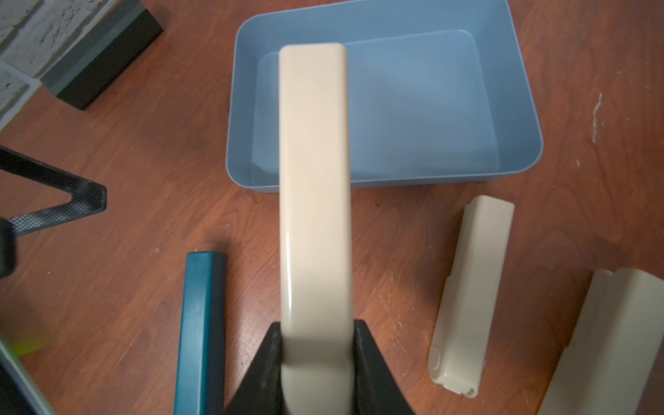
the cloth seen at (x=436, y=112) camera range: Cloth not visible
